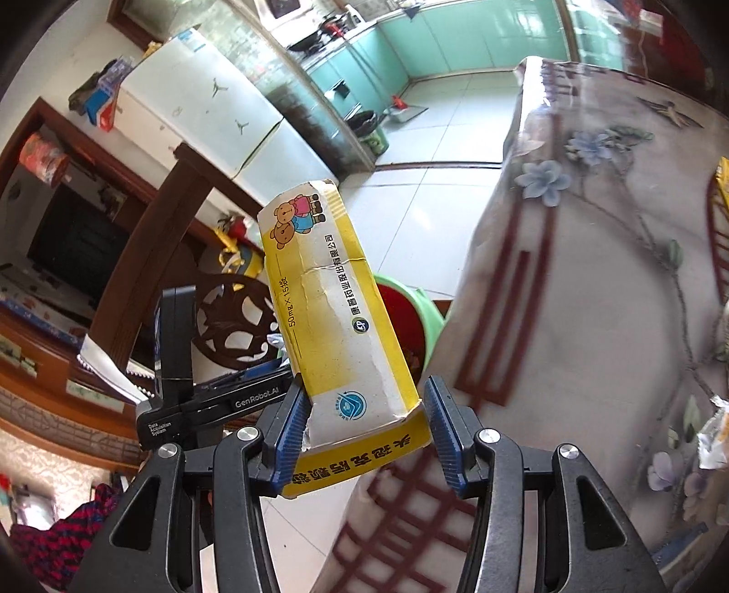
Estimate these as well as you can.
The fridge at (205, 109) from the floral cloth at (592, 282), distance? around 149.8 cm
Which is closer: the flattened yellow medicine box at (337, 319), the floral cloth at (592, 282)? the flattened yellow medicine box
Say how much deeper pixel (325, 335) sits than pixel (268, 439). around 3.8 cm
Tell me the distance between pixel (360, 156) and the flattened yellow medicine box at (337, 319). around 172.5 cm
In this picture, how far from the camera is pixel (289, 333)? around 11.3 cm
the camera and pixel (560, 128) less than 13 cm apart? no
